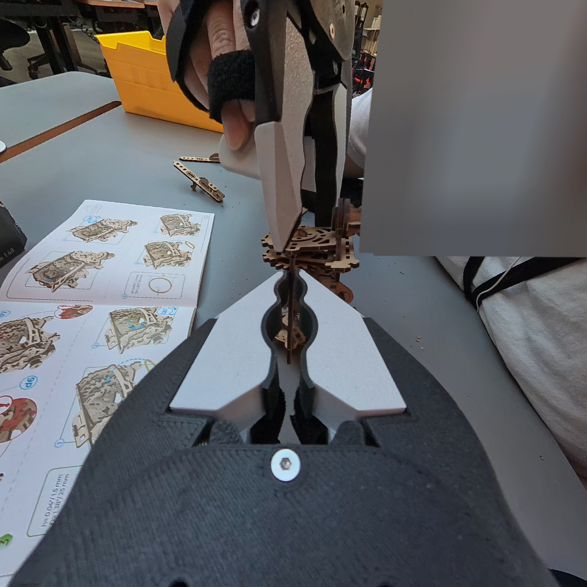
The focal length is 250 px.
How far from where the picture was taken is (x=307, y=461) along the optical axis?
0.051m

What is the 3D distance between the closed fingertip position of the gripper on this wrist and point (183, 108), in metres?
0.508

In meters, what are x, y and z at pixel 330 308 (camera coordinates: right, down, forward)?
(0.015, 0.006, 0.100)

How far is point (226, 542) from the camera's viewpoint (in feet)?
0.134

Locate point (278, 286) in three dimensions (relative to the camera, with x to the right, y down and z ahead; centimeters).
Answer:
(-0.7, -0.4, 11.8)

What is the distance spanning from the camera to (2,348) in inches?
6.09

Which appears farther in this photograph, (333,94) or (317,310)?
(333,94)

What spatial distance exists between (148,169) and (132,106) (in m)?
0.233

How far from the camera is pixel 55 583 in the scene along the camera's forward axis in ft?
0.122

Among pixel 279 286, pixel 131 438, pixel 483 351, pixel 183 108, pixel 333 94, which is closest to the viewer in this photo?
pixel 131 438

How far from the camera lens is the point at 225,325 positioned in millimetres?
92

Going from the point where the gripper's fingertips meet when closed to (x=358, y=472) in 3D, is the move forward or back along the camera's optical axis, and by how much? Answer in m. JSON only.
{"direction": "back", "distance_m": 0.104}

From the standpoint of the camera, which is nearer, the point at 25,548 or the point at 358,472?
the point at 358,472

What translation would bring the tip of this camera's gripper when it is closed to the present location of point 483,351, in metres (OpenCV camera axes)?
(0.192, 0.073, 0.095)

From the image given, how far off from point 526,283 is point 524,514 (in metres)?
0.173

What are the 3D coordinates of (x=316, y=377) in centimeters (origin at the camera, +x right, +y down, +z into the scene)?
(0.7, 2.5, 7.3)

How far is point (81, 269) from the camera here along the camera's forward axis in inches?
8.22

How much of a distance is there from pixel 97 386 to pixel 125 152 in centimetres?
37.6

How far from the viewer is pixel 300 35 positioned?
0.114 metres

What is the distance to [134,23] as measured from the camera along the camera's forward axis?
2.564 m

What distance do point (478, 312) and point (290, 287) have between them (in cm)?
25.9

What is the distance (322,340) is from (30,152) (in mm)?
476

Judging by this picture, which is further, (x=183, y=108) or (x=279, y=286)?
(x=183, y=108)

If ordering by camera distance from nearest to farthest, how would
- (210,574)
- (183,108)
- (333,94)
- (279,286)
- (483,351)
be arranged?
(210,574) → (279,286) → (333,94) → (483,351) → (183,108)

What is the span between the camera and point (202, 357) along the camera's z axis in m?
0.079

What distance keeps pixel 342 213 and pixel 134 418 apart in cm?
13.8

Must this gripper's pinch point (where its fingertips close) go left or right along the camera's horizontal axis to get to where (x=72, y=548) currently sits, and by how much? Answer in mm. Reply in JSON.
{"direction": "left", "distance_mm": 36}
